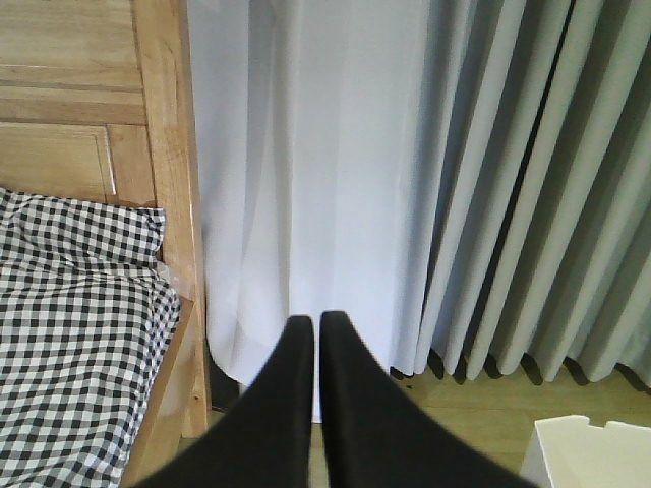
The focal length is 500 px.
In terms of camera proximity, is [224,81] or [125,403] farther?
[224,81]

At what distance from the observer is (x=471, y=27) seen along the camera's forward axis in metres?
0.944

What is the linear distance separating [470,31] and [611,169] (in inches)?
18.17

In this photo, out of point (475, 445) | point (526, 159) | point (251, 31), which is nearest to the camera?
point (251, 31)

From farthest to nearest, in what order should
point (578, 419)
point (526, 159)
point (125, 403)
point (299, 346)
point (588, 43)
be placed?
point (526, 159) > point (588, 43) > point (578, 419) > point (125, 403) > point (299, 346)

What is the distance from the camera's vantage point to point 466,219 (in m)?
1.168

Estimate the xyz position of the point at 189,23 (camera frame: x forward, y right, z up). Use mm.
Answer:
(858, -210, 338)

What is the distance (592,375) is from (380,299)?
0.715m

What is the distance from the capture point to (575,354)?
4.598ft

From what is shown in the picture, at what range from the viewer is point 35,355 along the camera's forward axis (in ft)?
2.166

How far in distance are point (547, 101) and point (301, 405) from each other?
40.97 inches

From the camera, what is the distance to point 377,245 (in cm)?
100.9

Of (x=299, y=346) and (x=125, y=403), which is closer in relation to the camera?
(x=299, y=346)

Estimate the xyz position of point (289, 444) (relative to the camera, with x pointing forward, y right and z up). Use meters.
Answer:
(0.068, -0.003, -0.030)

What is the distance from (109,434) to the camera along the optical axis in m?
0.586

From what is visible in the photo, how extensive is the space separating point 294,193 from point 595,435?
589mm

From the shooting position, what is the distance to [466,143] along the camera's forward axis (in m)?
1.026

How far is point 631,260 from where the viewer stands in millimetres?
1224

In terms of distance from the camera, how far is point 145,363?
69.7 centimetres

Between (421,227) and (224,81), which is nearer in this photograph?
(224,81)

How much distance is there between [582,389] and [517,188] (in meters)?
0.665

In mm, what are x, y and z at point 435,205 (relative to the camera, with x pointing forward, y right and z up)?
(1090, 262, 38)

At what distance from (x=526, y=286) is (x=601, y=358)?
0.319 meters
